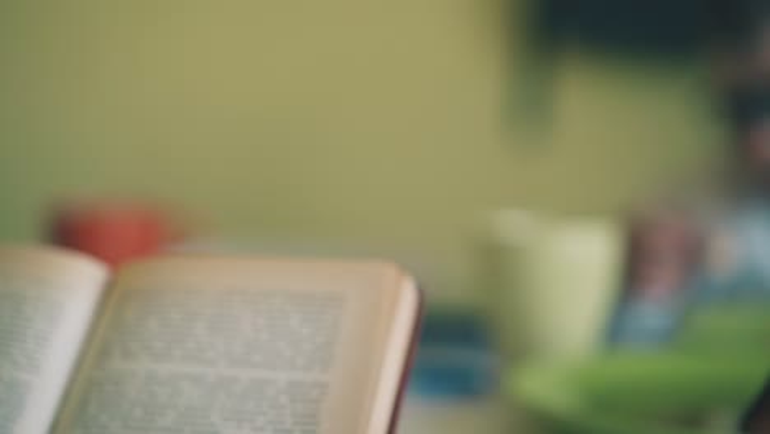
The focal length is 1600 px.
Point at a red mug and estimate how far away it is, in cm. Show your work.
Position in the image: (114, 230)
Edges: (53, 227), (178, 234)
Span in pixels = sqrt((178 - 53)^2 + (234 - 227)^2) = 125 px
Actual span: about 9.0 cm
Depth = focal length * actual span / span in pixels = 1600 * 9.0 / 125 = 115.2 cm
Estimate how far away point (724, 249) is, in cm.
122.3
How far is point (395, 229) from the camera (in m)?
1.320
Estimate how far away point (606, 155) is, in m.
1.295
